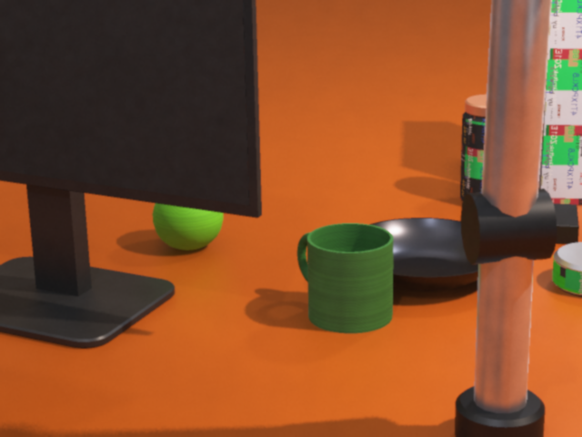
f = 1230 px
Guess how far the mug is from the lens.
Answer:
Roughly 4.0 feet
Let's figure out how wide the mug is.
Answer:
Roughly 0.3 feet
